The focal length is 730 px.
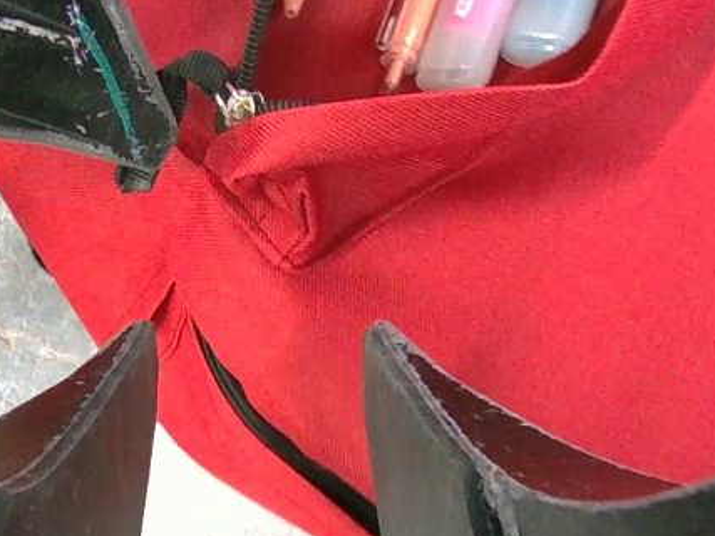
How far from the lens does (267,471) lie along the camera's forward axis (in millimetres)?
206

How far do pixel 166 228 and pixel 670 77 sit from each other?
6.17 inches

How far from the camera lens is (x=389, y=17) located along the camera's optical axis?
0.774 ft

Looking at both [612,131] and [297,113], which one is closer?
[297,113]

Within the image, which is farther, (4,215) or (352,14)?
(4,215)

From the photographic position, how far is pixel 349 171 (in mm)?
198

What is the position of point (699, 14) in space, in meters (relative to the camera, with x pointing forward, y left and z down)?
(0.197, -0.087, -0.066)

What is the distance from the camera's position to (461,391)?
0.11 meters

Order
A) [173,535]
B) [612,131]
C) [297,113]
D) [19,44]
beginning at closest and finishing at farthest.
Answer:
[19,44], [297,113], [612,131], [173,535]

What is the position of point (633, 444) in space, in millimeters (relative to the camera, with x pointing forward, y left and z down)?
(198, -70, 46)

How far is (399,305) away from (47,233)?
0.480 ft

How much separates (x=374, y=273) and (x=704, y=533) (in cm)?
16.4

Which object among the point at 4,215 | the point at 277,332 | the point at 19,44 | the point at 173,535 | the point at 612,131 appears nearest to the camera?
the point at 19,44

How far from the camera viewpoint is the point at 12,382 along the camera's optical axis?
0.29 meters

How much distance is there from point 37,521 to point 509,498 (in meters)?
0.04

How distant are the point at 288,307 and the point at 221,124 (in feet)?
0.17

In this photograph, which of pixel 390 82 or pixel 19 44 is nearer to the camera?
pixel 19 44

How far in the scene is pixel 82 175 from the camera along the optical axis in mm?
252

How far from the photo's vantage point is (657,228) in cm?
21.4

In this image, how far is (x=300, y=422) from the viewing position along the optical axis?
19.7 centimetres

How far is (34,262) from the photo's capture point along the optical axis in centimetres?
30.4

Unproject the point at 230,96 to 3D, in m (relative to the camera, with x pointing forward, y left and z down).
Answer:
(0.175, 0.032, -0.042)
